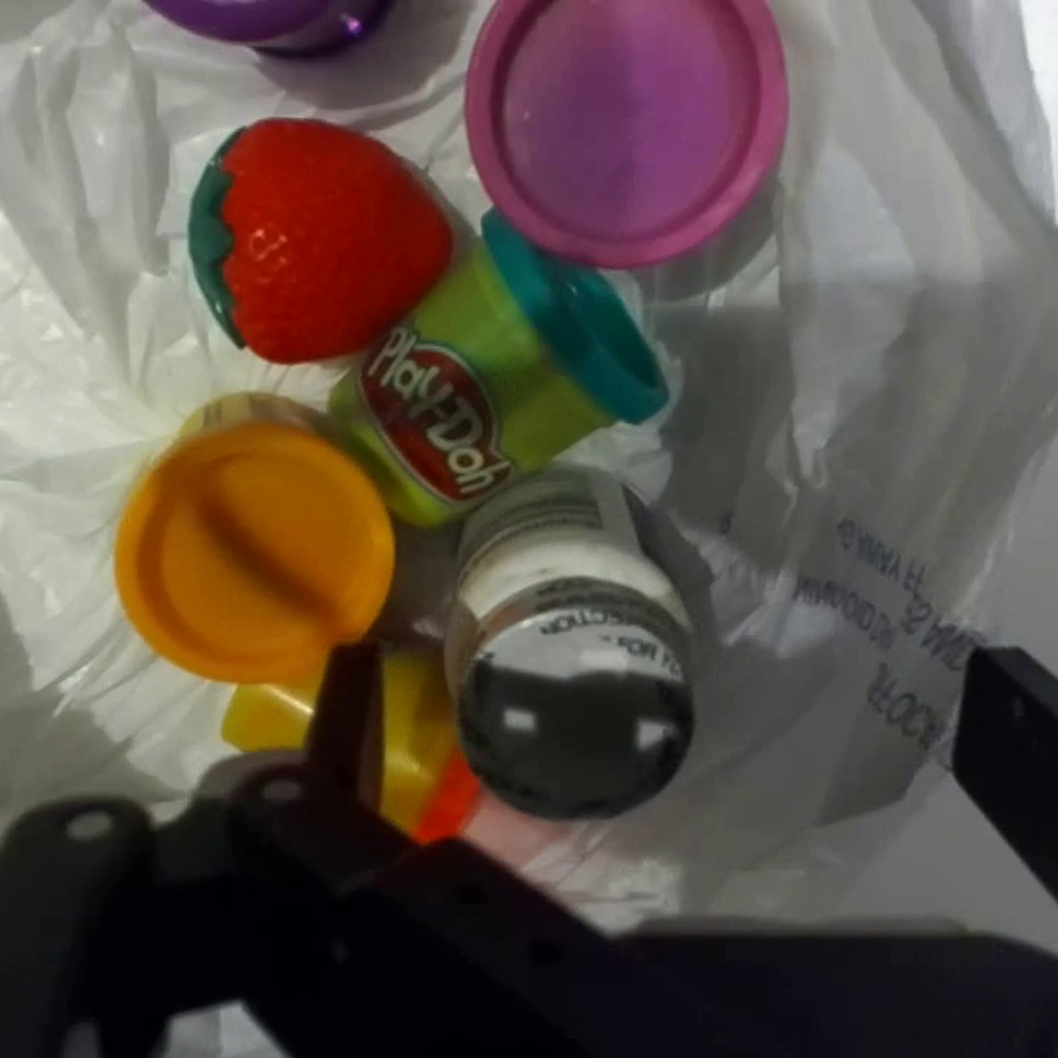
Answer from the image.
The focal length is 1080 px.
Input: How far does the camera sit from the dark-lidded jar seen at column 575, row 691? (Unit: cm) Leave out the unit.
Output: 17.3
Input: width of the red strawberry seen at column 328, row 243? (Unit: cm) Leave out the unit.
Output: 4.3
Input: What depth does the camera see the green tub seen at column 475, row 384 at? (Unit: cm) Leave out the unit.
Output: 20.0
